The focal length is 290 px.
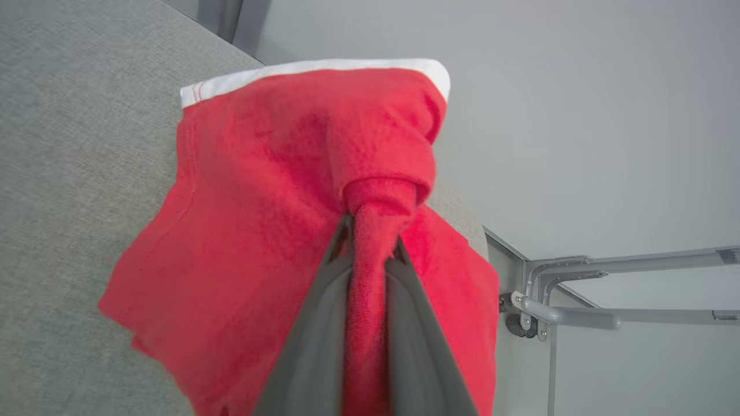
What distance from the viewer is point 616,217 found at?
2.252ft

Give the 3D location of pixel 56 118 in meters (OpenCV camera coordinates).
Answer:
(-0.186, -0.051, 0.161)

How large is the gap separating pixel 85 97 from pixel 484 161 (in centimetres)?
65.4

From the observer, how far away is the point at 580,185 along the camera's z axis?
627 millimetres

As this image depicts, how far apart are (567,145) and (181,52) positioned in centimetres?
63.4

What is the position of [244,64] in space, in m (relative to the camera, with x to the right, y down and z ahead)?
(-0.112, -0.126, 0.256)

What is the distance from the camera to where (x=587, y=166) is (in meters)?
0.58

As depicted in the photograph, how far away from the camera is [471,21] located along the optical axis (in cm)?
41.2

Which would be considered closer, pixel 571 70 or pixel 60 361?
pixel 60 361

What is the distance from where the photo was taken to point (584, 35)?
1.281ft

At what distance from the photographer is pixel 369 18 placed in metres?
0.44

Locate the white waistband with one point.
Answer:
(313,66)

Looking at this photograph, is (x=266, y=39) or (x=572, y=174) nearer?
(x=266, y=39)

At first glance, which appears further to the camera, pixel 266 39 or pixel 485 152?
pixel 485 152

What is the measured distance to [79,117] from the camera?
0.17 m

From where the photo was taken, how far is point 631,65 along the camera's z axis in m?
0.40

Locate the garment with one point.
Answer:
(259,201)

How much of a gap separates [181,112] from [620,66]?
0.57 meters

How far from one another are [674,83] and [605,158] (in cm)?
18.9
